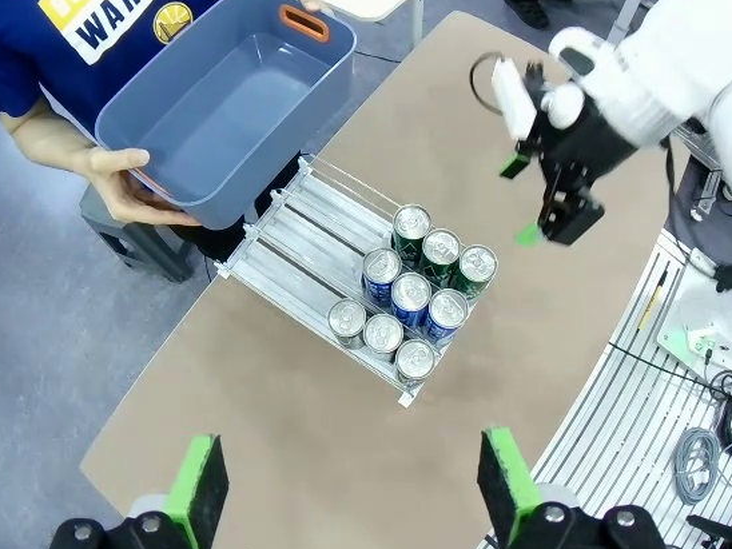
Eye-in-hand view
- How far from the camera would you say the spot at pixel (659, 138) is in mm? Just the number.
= 350
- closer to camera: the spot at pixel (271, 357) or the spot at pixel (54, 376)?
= spot at pixel (271, 357)
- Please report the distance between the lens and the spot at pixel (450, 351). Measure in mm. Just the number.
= 729
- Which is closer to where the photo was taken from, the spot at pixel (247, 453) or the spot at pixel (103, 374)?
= spot at pixel (247, 453)
